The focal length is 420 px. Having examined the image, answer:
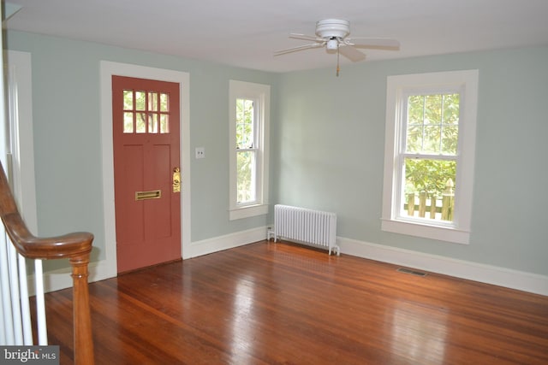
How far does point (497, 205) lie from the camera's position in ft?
13.9

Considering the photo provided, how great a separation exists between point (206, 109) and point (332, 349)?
3177 mm

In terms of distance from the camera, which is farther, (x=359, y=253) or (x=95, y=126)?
(x=359, y=253)

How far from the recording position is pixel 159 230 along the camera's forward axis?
15.6 ft

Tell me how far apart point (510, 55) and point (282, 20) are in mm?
2422

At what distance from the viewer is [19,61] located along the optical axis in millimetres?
3561

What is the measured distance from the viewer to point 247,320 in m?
3.40

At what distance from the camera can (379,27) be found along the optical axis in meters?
3.27

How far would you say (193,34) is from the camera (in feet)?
11.8

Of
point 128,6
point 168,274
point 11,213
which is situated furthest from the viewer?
point 168,274

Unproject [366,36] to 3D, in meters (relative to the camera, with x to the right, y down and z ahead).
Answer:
(0.79, -1.25, 3.62)

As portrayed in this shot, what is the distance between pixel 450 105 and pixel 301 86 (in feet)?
6.41

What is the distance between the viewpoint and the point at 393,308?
3.68 meters

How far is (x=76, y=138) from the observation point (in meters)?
3.99

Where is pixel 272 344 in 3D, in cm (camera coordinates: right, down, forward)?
(-1, 115, 301)

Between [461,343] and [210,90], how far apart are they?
3.70 meters

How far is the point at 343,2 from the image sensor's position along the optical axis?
8.71ft

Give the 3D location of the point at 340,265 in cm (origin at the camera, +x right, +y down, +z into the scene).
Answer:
(77, 96, 489)

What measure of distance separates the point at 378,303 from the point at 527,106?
7.71ft

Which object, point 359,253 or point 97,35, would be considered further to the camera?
point 359,253

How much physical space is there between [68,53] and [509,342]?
4368 mm

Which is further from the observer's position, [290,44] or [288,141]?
[288,141]

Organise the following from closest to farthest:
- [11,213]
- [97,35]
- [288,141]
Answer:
[11,213] → [97,35] → [288,141]
